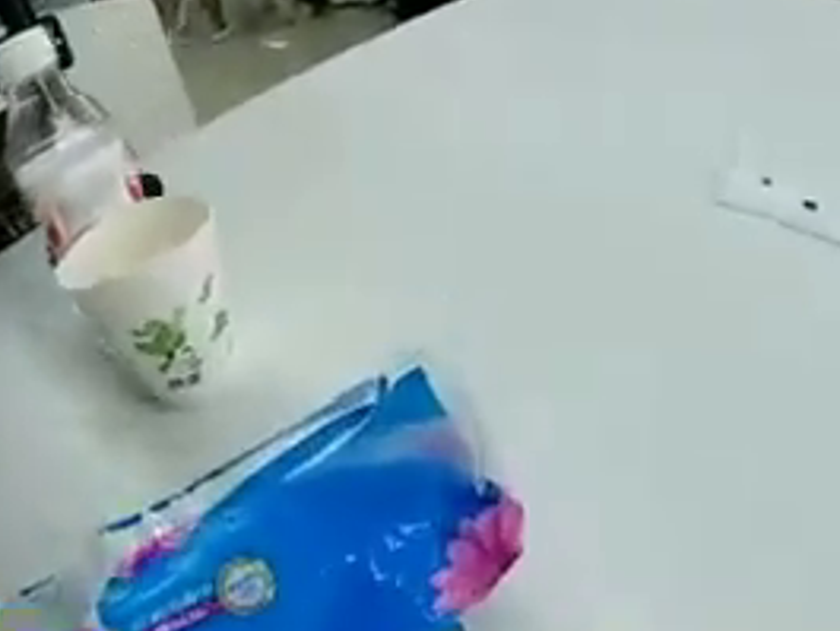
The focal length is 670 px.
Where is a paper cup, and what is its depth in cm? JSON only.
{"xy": [144, 274], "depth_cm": 26.2}
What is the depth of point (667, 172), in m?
0.370
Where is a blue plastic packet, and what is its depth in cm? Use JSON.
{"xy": [318, 565], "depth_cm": 19.2}
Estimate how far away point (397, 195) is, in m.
0.419
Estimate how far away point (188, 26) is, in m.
4.105
